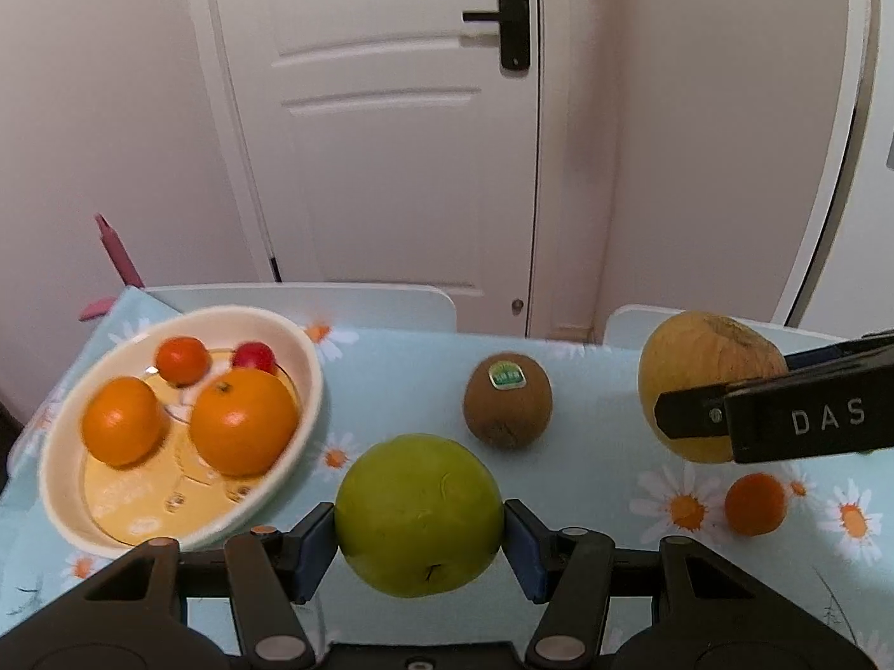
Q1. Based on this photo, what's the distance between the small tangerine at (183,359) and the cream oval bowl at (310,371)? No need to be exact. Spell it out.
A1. Ten centimetres.

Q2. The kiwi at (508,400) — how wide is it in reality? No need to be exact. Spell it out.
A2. Five centimetres.

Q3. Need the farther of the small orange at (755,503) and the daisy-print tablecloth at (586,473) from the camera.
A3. The daisy-print tablecloth.

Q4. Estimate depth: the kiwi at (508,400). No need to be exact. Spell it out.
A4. Twenty-five centimetres.

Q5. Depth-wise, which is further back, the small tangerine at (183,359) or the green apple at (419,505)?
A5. The small tangerine.

